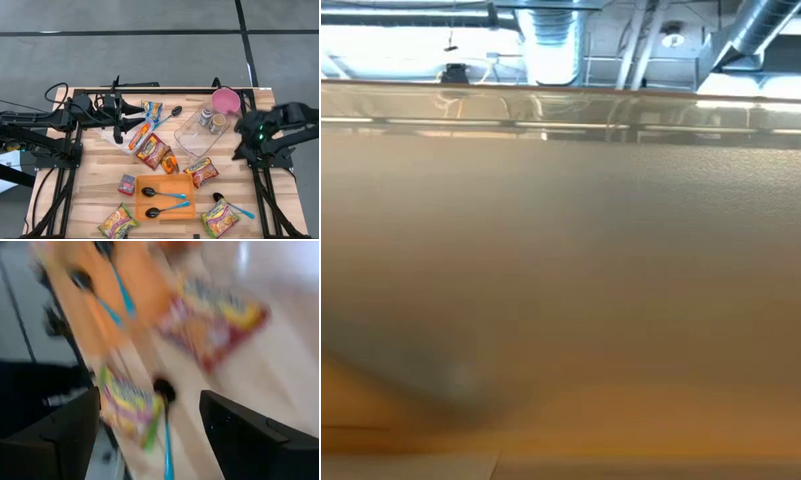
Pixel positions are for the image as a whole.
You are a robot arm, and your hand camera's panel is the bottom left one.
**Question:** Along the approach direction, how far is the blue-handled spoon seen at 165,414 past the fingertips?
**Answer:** About 232 mm.

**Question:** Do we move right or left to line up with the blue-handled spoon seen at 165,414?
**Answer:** Right.

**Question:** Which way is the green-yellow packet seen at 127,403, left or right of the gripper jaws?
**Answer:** Left.

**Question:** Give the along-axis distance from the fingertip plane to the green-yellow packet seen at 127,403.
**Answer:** About 276 mm.

